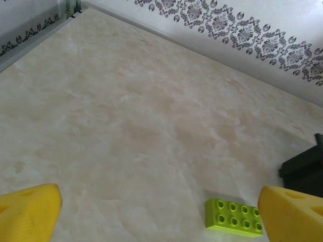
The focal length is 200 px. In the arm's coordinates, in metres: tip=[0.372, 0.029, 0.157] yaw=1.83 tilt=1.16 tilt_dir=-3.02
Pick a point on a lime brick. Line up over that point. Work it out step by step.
Lime brick: pixel (233, 217)
Going straight down, the gripper lands at: (115, 240)
Offset right in the picture ≈ 0.128 m
Offset up in the picture ≈ 0.027 m
Picture right, in the arm's axes = (cos(yaw), sin(yaw)) = (cos(1.83), sin(1.83)) = (-0.256, 0.967)
Picture up, in the arm's axes = (-sin(yaw), cos(yaw)) = (-0.967, -0.256)
Move = offset right · picture right + offset up · picture up = 0.128 · (-0.256, 0.967) + 0.027 · (-0.967, -0.256) = (-0.059, 0.117) m
Goal = tip + move = (0.372, 0.029) + (-0.059, 0.117) = (0.313, 0.146) m
Length of the move = √((-0.059)² + 0.117²) = 0.131 m
Lined up before moving (within 0.02 m)? 0.131 ≥ 0.02, so no
